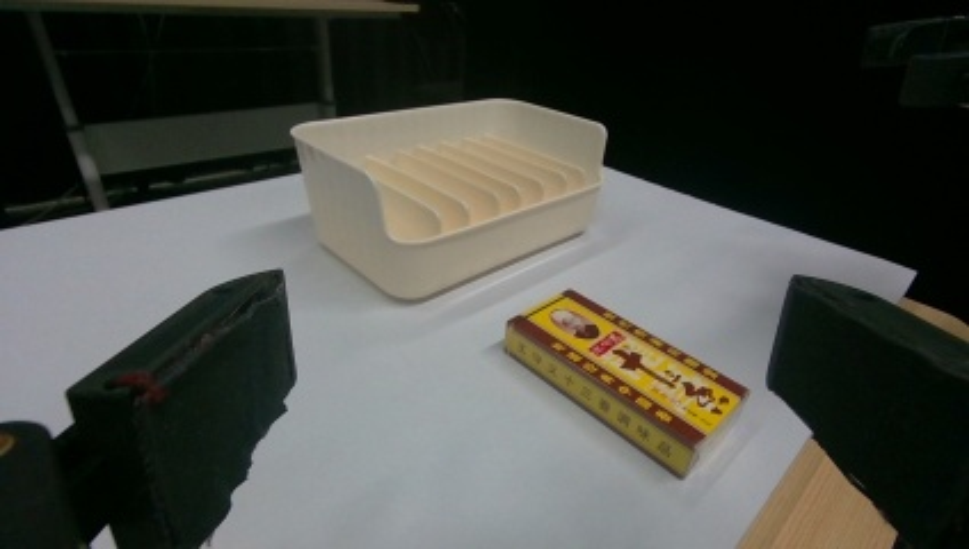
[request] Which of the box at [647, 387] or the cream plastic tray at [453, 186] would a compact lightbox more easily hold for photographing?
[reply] The box
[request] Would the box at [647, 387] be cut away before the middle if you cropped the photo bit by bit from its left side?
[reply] No
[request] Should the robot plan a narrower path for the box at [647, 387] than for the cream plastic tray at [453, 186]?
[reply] Yes
